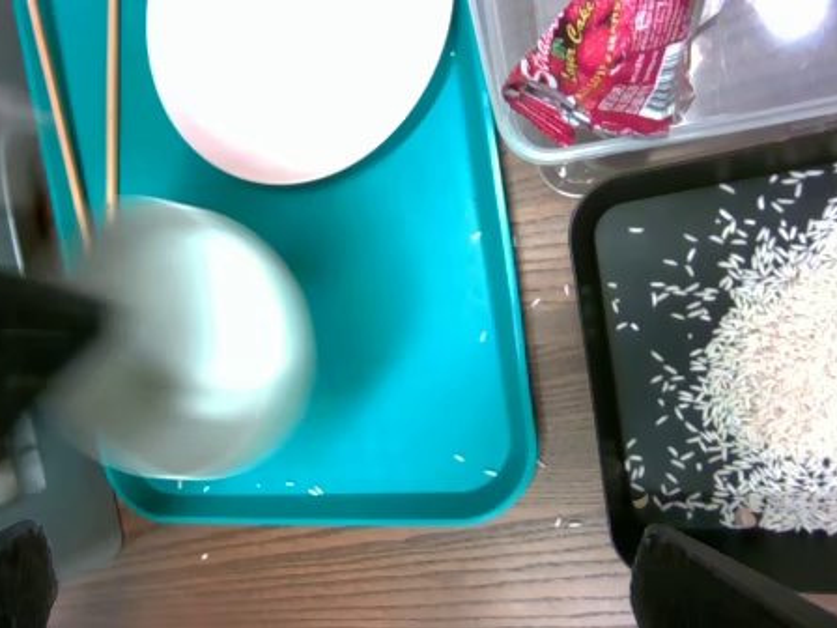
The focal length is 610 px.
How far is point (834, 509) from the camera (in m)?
0.27
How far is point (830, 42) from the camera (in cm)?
25.1
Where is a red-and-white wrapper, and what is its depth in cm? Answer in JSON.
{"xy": [596, 81], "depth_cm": 21.4}
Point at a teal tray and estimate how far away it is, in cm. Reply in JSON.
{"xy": [410, 442], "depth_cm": 35.3}
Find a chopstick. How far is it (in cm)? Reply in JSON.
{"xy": [49, 64], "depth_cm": 40.7}
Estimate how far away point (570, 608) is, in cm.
33.2
